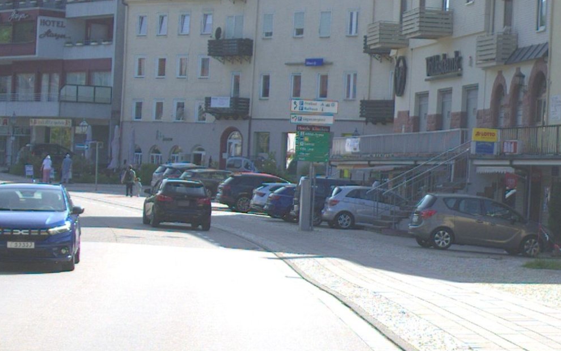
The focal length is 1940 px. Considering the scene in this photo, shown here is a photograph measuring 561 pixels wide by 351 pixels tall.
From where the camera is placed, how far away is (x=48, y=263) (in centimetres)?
3585

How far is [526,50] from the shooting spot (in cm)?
7000

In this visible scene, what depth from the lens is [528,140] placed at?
59987 mm

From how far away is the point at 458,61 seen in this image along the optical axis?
79.6m

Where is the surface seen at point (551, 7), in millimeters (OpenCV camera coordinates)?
(9540, -5871, 68287)

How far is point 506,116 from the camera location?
7223cm

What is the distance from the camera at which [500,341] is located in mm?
20194

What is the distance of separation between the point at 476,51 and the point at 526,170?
17453 mm

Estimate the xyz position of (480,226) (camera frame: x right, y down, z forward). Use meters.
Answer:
(5.58, 1.43, 54.26)

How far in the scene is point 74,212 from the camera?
34.2 m

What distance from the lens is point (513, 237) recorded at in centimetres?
5443

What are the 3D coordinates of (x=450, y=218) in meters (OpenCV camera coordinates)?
(4.74, 1.18, 54.11)

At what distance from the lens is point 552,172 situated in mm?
62521

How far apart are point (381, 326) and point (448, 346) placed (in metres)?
2.83
